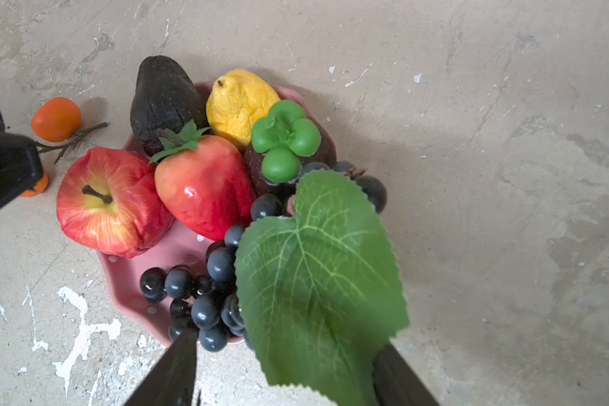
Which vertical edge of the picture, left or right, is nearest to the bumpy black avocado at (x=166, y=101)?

left

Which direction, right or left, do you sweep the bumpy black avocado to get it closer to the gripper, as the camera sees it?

right

